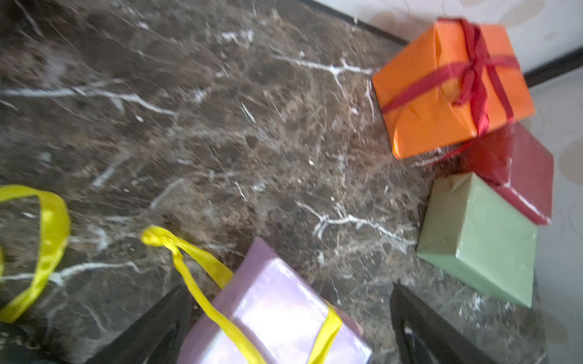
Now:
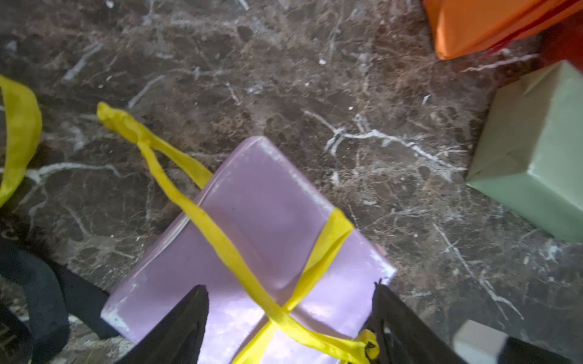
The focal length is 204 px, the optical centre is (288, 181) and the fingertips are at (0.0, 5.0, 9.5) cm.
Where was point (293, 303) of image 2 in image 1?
out of view
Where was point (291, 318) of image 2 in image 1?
out of view
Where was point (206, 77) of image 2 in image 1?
[220, 178]
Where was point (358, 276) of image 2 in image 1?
[346, 361]
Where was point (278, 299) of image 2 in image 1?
out of view
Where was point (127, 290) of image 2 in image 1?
out of view
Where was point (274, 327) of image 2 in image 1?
out of view
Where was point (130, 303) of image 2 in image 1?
out of view
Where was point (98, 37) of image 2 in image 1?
[127, 147]
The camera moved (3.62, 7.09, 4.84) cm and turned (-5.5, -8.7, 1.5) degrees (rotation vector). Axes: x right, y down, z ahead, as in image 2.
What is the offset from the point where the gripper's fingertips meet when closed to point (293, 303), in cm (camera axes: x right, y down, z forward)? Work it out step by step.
Same point in image 1: out of view, so can't triangulate
Depth by eye ≈ 12.1 cm
Right of the camera ≈ 0.3 cm
Down from the camera ≈ 6.8 cm
Offset = (right, down, depth) − fingertips = (0.3, 6.8, 12.1) − (0.0, 5.0, 9.5) = (0.3, 1.8, 2.6) cm
Would the fingertips close on that exact spot? no
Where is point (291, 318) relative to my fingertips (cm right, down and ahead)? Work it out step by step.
Same point in image 1: out of view, so can't triangulate
Depth by eye ≈ 11.4 cm
Right of the camera ≈ 0.1 cm
Down from the camera ≈ 7.1 cm
Offset = (right, down, depth) − fingertips = (0.1, 7.1, 11.4) − (0.0, 5.0, 9.5) = (0.1, 2.1, 1.9) cm
Would the fingertips close on that exact spot? no
